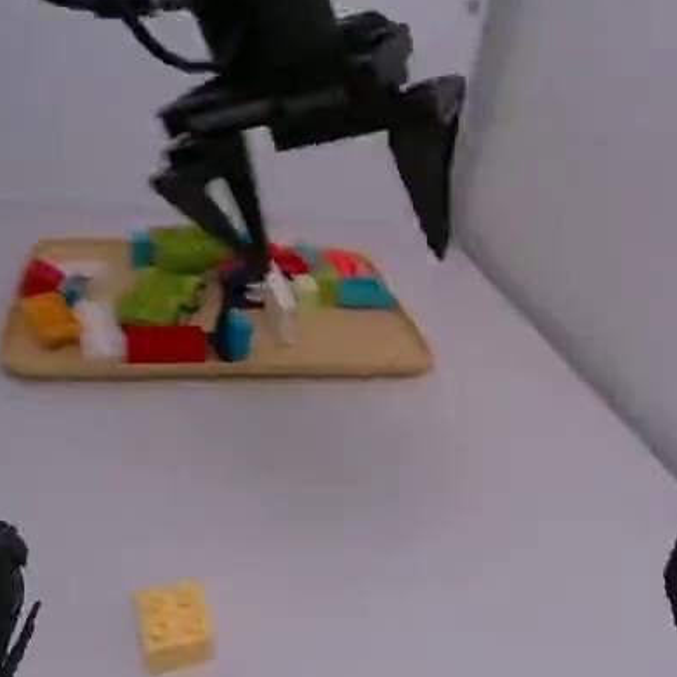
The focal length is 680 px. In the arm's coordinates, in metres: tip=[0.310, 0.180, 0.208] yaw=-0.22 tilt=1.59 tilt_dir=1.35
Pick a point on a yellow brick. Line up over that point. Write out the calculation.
Yellow brick: at (174, 627)
Where the gripper would land: below the picture
Error right in the picture ≈ -0.050 m
Error up in the picture ≈ 0.170 m
Picture right, in the arm's axes = (cos(yaw), sin(yaw)) = (cos(-0.22), sin(-0.22)) = (0.976, -0.218)
Picture up, in the arm's axes = (-sin(yaw), cos(yaw)) = (0.218, 0.976)
Move = error right × picture right + error up × picture up = -0.050 × (0.976, -0.218) + 0.170 × (0.218, 0.976) = (-0.012, 0.177) m
Goal = tip + move = (0.310, 0.180) + (-0.012, 0.177) = (0.298, 0.357) m
Length of the move = √((-0.012)² + 0.177²) = 0.177 m
Lined up before moving (within 0.02 m)? 0.177 ≥ 0.02, so no
